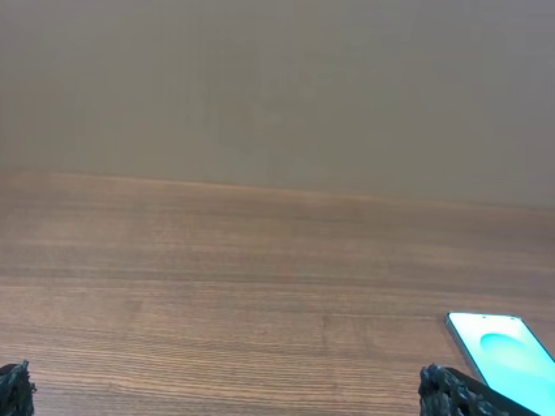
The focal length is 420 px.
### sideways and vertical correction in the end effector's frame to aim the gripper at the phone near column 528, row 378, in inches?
right by 8.9 in, then down by 6.6 in

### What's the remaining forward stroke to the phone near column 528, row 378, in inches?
~6.8 in

